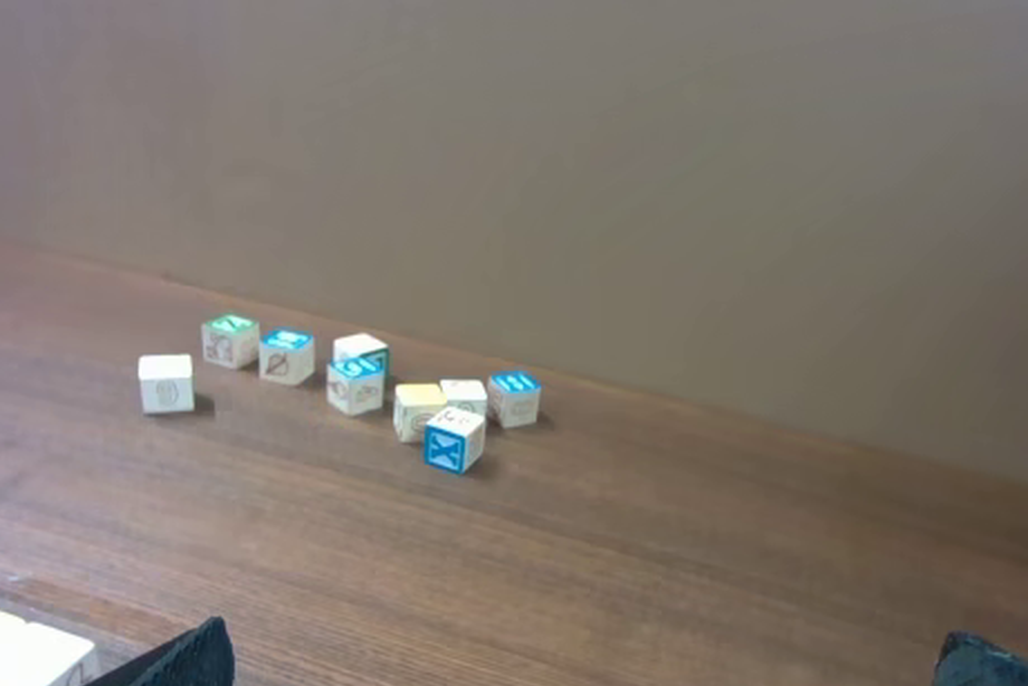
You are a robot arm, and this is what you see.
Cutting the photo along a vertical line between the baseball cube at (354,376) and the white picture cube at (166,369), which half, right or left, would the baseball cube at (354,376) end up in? right
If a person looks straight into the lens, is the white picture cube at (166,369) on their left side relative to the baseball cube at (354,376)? no
